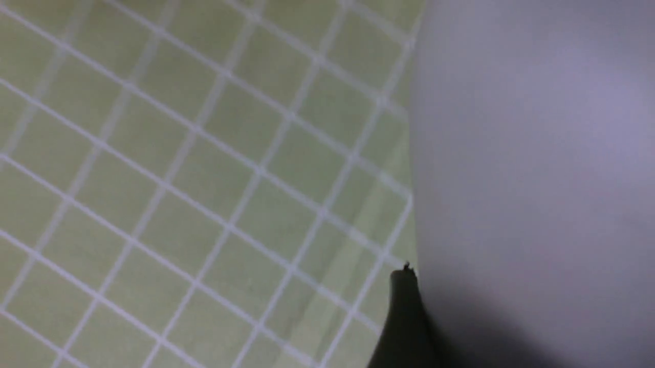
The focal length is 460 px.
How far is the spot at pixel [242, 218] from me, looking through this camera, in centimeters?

approximately 30.8 cm

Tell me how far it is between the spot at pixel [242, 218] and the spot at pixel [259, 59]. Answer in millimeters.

approximately 106 mm

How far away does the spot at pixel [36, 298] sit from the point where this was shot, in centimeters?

approximately 30.2 cm

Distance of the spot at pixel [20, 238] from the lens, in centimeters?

approximately 30.3 cm

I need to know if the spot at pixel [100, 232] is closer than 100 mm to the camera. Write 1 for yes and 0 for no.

0

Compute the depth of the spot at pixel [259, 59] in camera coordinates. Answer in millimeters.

approximately 309 mm

